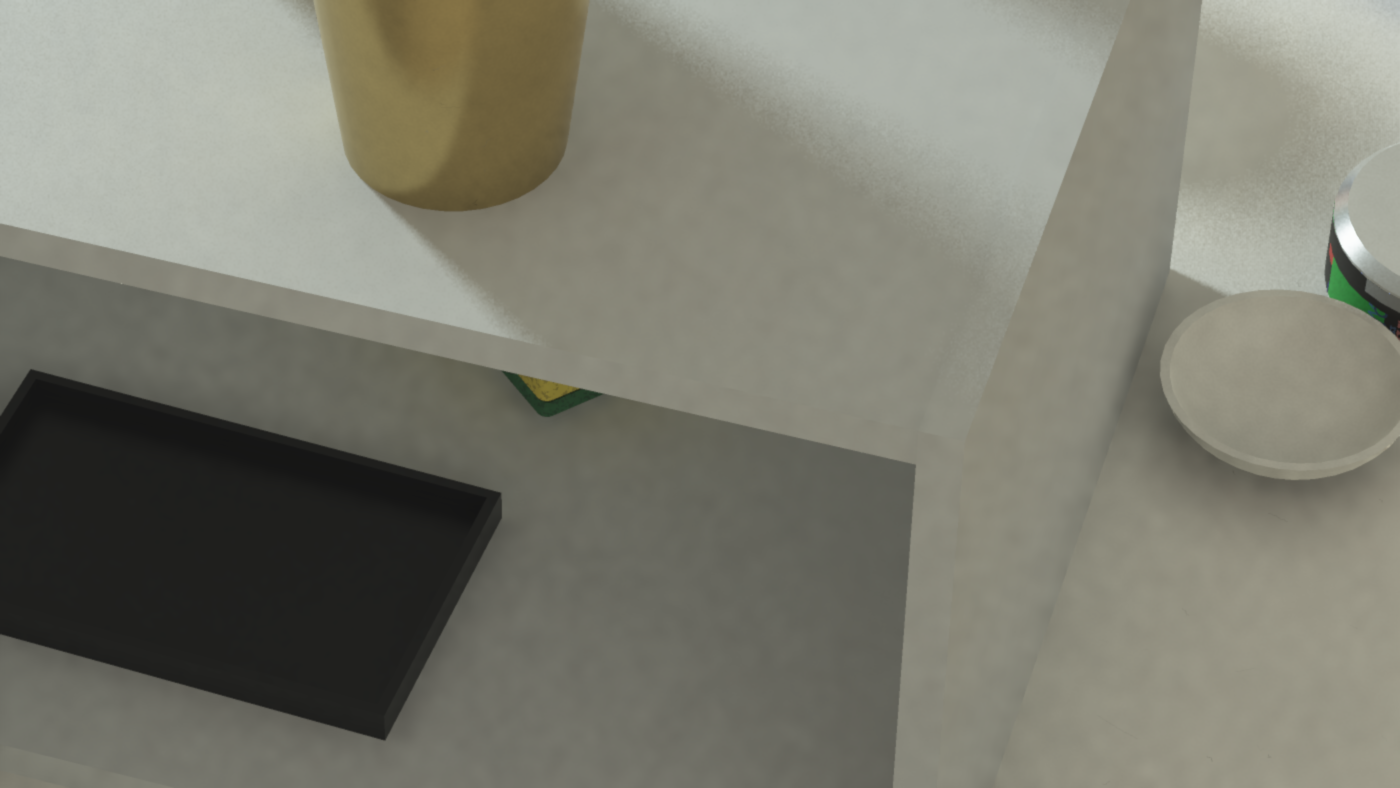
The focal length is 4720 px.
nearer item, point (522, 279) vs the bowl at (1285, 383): point (522, 279)
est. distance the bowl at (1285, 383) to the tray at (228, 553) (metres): 0.34
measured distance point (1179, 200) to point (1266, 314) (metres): 0.07
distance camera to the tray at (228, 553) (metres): 1.41
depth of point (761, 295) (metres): 1.20
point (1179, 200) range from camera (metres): 1.55
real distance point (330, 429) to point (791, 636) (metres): 0.16
